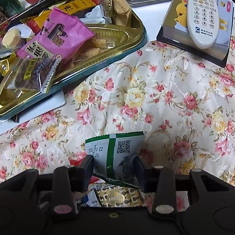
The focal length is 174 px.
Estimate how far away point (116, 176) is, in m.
0.14
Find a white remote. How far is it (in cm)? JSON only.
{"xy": [202, 11], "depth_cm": 20.0}
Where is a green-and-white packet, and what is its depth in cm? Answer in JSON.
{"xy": [115, 151], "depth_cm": 13.8}
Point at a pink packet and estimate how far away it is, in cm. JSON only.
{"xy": [57, 36], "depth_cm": 22.7}
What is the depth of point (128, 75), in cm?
25.5
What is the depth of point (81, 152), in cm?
26.5
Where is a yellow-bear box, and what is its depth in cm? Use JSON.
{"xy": [178, 13], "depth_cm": 23.6}
